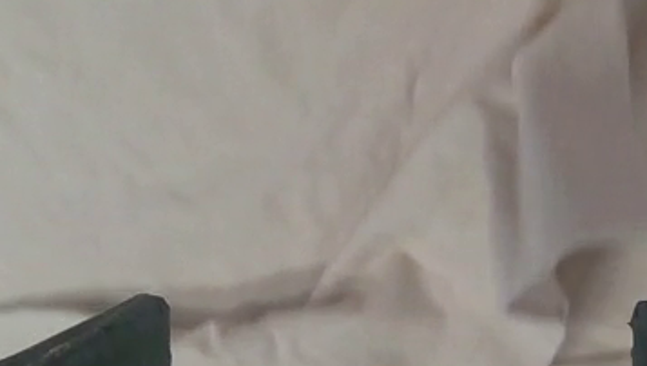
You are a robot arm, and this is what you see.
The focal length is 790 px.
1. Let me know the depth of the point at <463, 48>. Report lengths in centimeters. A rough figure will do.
24 cm from the camera.
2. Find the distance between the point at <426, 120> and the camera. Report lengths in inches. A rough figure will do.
10 in or so.
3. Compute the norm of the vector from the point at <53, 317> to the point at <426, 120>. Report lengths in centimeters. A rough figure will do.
21 cm or so.
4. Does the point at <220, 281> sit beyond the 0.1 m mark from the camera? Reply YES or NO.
YES
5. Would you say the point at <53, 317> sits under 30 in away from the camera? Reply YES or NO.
YES
